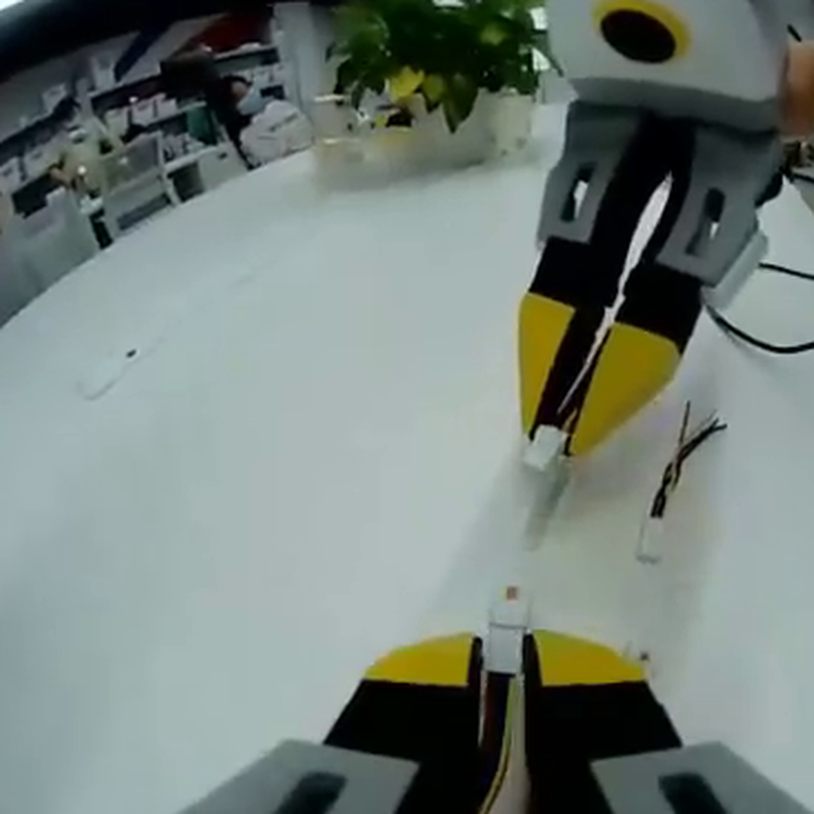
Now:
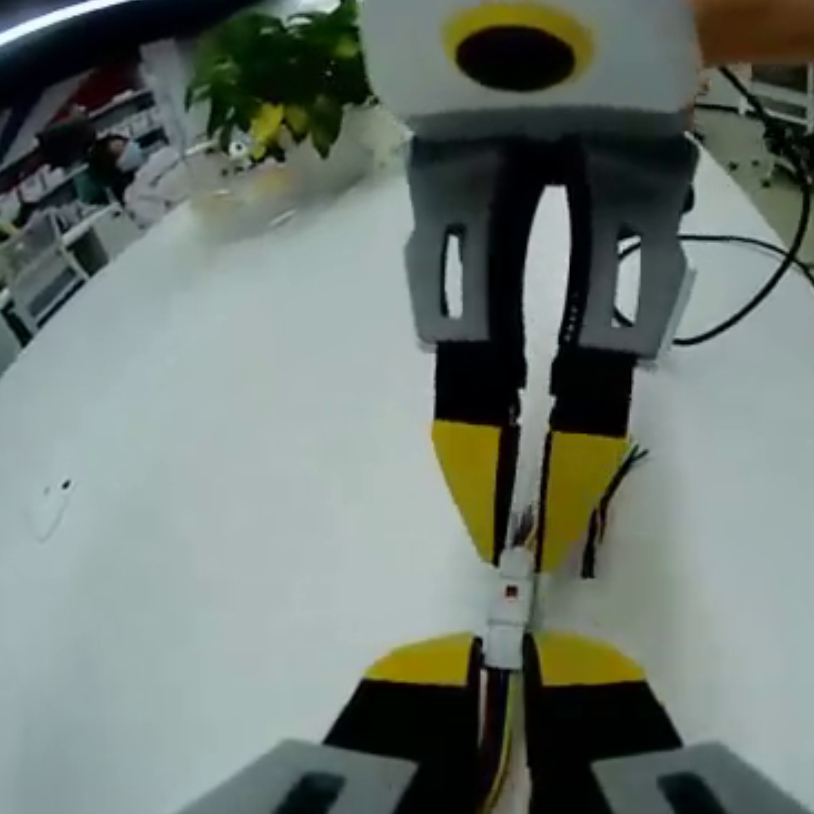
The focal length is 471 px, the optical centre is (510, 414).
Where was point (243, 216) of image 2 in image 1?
[360, 170]
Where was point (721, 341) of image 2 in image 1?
[796, 359]
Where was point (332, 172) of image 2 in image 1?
[455, 148]
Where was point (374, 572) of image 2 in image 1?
[435, 479]
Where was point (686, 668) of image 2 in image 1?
[728, 634]
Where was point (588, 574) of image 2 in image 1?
[649, 522]
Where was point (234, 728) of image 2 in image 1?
[237, 600]
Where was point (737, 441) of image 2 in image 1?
[805, 444]
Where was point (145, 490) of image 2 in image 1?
[214, 371]
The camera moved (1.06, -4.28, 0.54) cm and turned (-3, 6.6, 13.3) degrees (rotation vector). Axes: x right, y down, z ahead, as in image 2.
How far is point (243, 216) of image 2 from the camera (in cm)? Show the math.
Same point in image 1: (360, 170)
Lens distortion: too large to triangulate
Depth ≈ 55.3 cm
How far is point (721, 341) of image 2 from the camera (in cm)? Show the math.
Same point in image 1: (796, 359)
Lens distortion: too large to triangulate
Depth ≈ 27.6 cm
